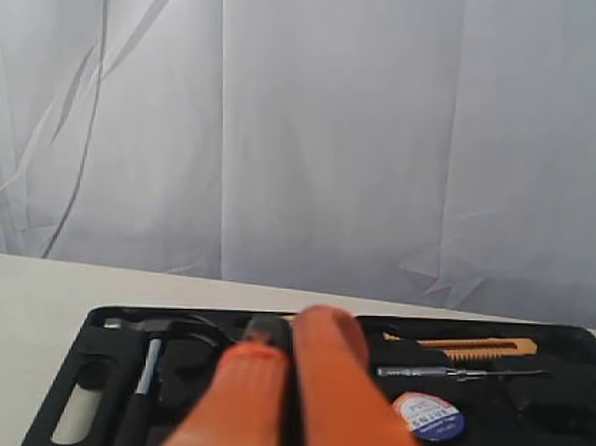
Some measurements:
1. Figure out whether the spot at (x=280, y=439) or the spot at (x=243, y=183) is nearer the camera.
The spot at (x=280, y=439)
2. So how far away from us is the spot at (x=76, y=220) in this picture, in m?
0.842 metres
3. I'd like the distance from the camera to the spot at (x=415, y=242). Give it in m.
0.769 metres
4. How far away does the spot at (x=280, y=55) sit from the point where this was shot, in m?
0.726 metres
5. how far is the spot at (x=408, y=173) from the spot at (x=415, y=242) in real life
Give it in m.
0.078 metres
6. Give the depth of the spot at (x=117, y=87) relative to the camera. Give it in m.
0.774 metres
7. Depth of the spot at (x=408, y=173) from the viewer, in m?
0.744 metres
